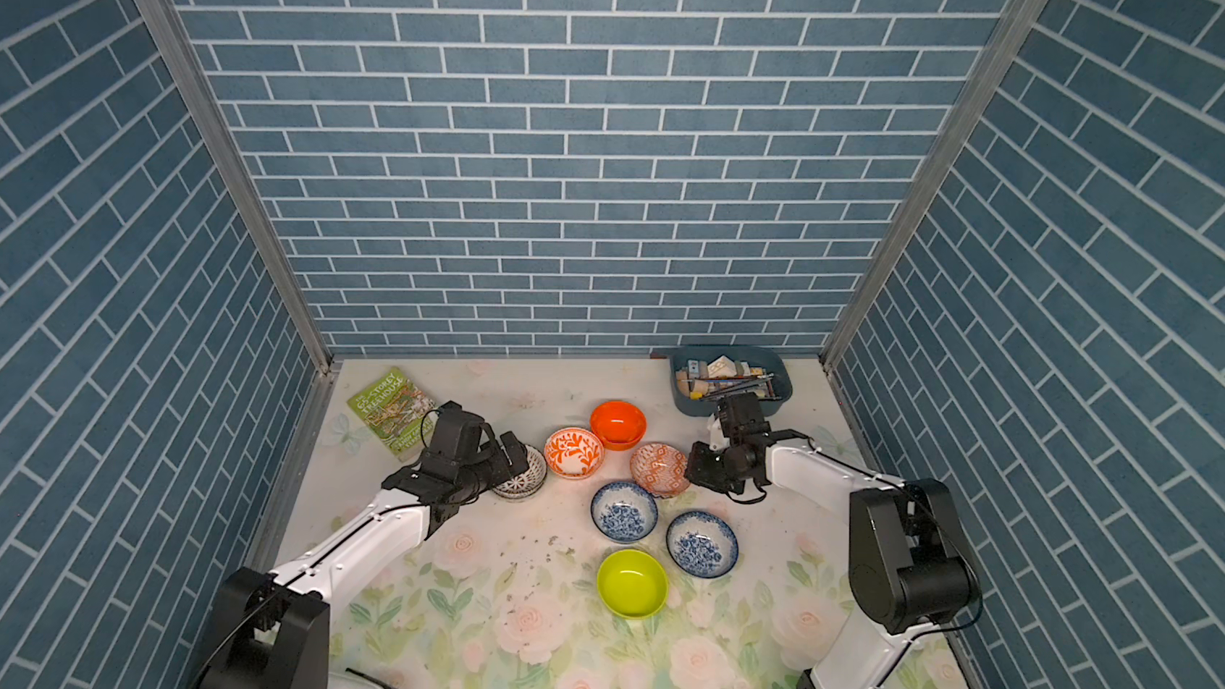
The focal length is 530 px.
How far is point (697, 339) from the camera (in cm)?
122.9
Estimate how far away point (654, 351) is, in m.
1.258
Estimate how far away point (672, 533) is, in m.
0.910
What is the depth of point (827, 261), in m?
1.078
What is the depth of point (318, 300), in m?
1.148
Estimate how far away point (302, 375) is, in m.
1.197
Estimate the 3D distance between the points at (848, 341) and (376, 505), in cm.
109.6
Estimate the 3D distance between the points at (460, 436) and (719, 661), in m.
0.537
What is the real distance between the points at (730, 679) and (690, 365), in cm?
62.1
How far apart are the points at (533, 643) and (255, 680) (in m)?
0.479
